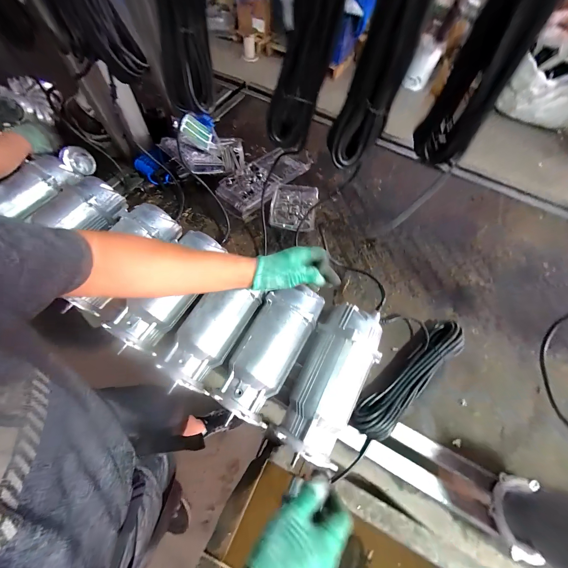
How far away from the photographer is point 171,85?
1.737 ft

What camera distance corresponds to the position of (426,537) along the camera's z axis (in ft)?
1.56

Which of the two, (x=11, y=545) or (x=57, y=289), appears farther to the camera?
(x=57, y=289)

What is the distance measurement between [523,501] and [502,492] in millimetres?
45

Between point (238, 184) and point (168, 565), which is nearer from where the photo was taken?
point (238, 184)

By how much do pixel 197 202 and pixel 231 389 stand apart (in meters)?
0.64

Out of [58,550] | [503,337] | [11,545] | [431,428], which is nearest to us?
[11,545]

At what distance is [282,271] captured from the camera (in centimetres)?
38.9

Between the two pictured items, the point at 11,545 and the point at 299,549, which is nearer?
the point at 11,545

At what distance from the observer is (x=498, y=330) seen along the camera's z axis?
67.2 centimetres

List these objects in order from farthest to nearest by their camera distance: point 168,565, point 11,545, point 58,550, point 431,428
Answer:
point 168,565, point 431,428, point 58,550, point 11,545

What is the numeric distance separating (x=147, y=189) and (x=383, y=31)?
768mm

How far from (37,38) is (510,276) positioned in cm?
143.3

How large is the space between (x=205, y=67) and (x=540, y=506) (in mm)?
962

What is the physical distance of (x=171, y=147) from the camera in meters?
0.75

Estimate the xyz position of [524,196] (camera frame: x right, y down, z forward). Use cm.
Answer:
(90.3, -32.8, 90.9)

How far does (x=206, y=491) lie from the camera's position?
1128mm

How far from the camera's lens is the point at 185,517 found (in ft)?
3.42

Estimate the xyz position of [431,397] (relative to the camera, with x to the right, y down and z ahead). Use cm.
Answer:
(35.7, 27.6, 58.8)

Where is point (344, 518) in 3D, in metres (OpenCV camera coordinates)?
(0.079, 0.305, 0.315)

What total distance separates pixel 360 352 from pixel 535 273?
0.71 m

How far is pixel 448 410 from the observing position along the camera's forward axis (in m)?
0.57

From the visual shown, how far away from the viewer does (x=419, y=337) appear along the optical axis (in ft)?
2.01
